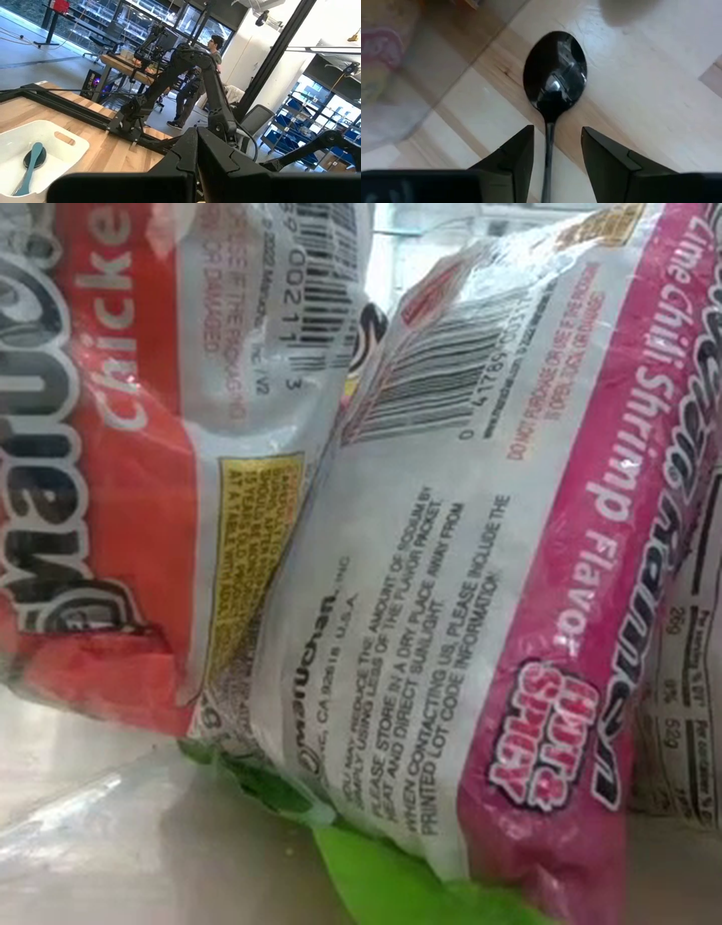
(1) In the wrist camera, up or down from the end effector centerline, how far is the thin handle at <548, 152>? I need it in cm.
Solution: down 1.7 cm
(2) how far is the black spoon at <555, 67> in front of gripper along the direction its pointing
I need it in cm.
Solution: 1.9 cm
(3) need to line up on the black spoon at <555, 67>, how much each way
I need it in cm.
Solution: left 0.2 cm, up 3.6 cm
